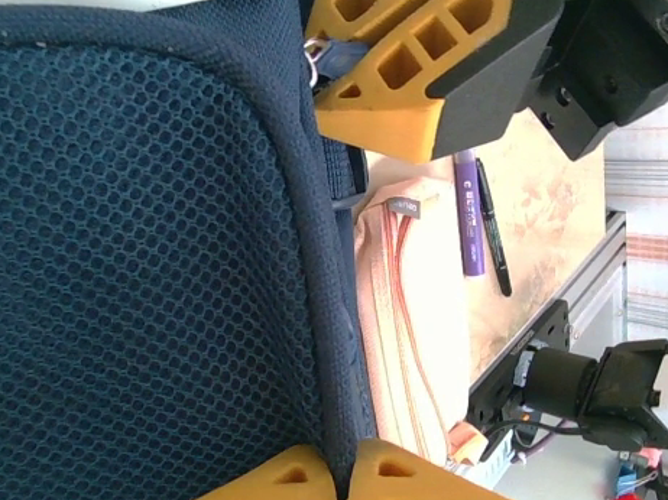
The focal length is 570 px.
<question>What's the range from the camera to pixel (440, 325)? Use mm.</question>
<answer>397 mm</answer>
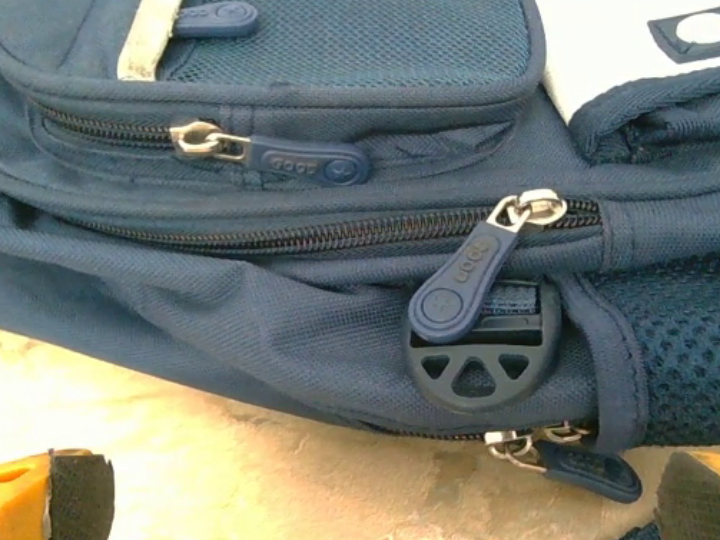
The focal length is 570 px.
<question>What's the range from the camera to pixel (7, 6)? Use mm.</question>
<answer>151 mm</answer>
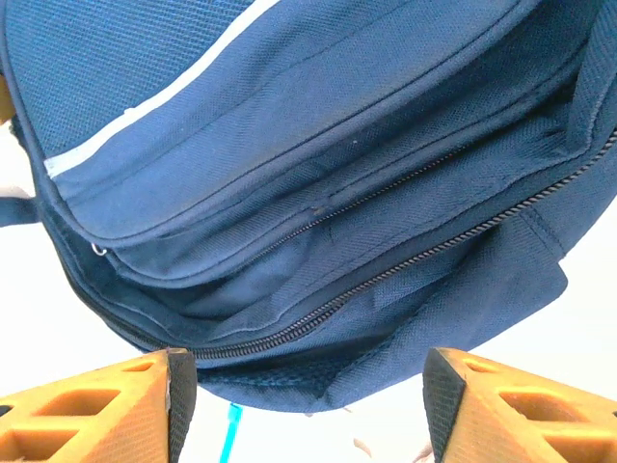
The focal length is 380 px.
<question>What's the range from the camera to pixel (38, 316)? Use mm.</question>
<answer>285 mm</answer>
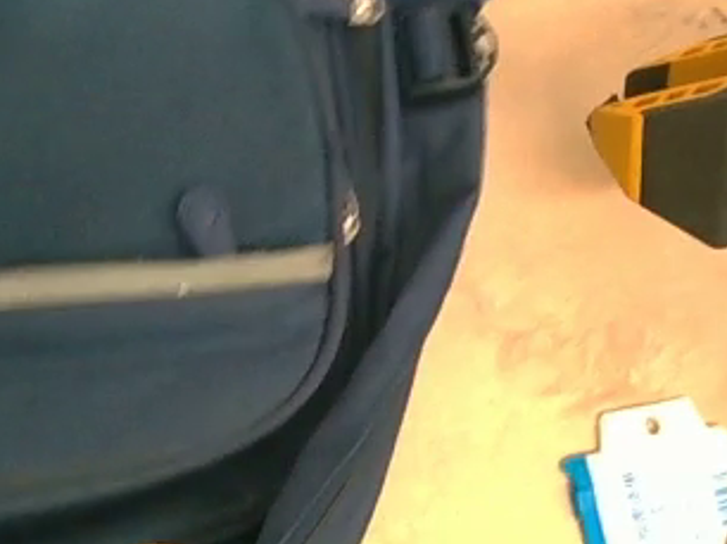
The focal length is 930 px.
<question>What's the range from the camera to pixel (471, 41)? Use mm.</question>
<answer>325 mm</answer>
